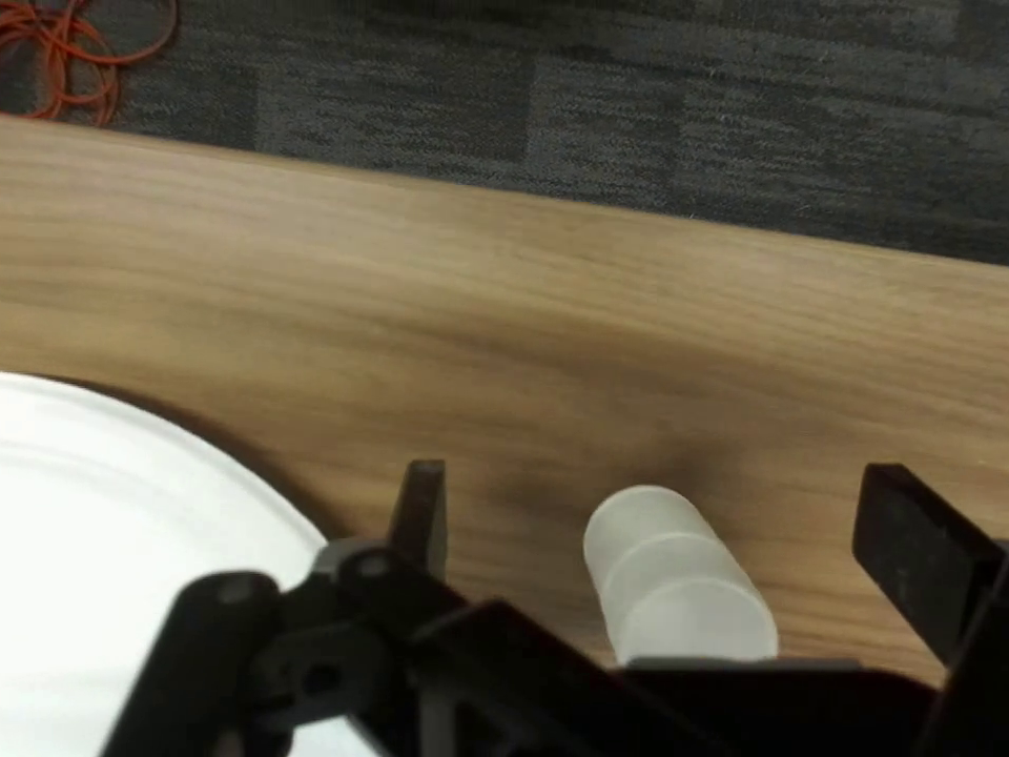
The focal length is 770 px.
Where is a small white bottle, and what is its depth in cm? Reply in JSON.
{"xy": [691, 605], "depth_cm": 14.7}
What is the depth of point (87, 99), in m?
1.197
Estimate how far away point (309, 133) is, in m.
1.210
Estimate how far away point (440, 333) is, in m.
0.195
